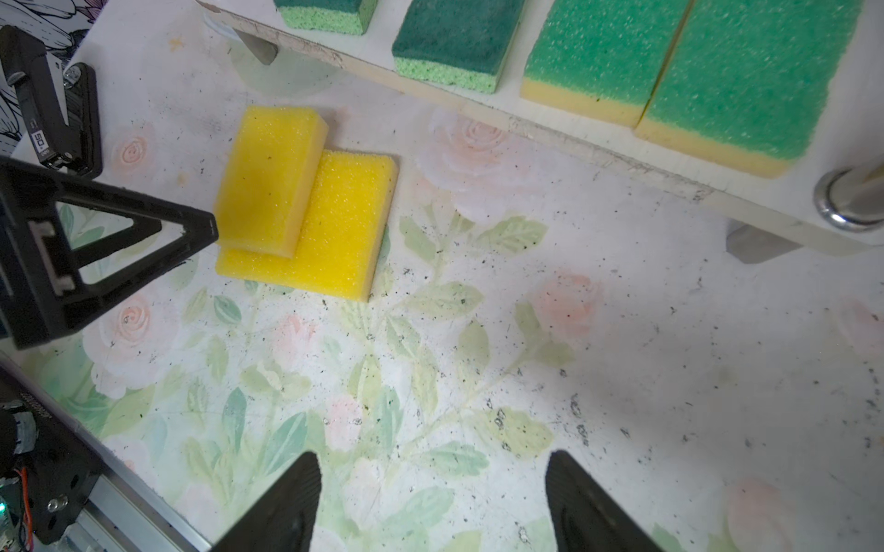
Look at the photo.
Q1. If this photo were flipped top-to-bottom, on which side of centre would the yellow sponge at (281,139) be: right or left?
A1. left

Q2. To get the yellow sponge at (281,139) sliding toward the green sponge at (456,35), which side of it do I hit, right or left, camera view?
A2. left

